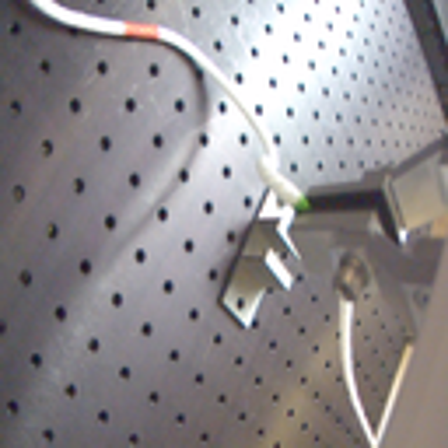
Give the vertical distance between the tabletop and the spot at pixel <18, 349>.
0mm.
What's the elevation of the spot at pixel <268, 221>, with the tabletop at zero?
15mm.
